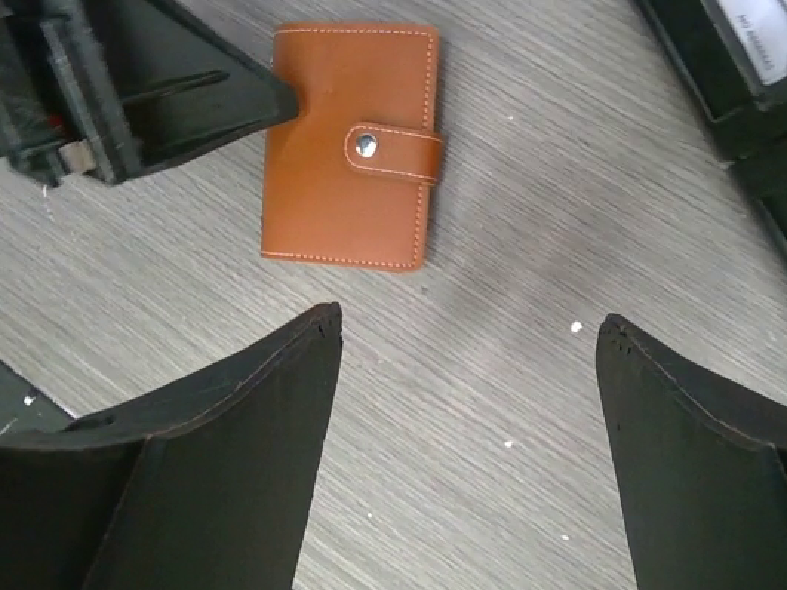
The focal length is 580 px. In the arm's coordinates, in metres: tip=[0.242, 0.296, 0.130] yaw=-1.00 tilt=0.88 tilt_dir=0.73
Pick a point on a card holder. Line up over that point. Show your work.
Card holder: pixel (349, 144)
Where the gripper would land: (517, 292)
Error right in the image: about -0.069 m
Error up in the image: about 0.063 m
Image right, in the arm's axes = (cos(yaw), sin(yaw)) = (cos(-1.00), sin(-1.00)) = (0.540, -0.841)
Image up, in the arm's axes = (-sin(yaw), cos(yaw)) = (0.841, 0.540)
Move = error right * image right + error up * image up = -0.069 * (0.540, -0.841) + 0.063 * (0.841, 0.540) = (0.016, 0.092) m
Goal = tip + move = (0.242, 0.296) + (0.016, 0.092) = (0.258, 0.388) m
Distance to move = sqrt(0.016^2 + 0.092^2) = 0.093 m
Lined up before moving (within 0.02 m)? 0.093 >= 0.02, so no
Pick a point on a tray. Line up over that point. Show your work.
Tray: pixel (667, 33)
Where the gripper would land: (517, 292)
Error right in the image: about 0.058 m
Error up in the image: about 0.098 m
Image right, in the arm's axes = (cos(yaw), sin(yaw)) = (cos(-1.00), sin(-1.00)) = (0.540, -0.841)
Image up, in the arm's axes = (-sin(yaw), cos(yaw)) = (0.841, 0.540)
Move = error right * image right + error up * image up = 0.058 * (0.540, -0.841) + 0.098 * (0.841, 0.540) = (0.114, 0.004) m
Goal = tip + move = (0.242, 0.296) + (0.114, 0.004) = (0.356, 0.300) m
Distance to move = sqrt(0.114^2 + 0.004^2) = 0.114 m
Lined up before moving (within 0.02 m)? 0.114 >= 0.02, so no
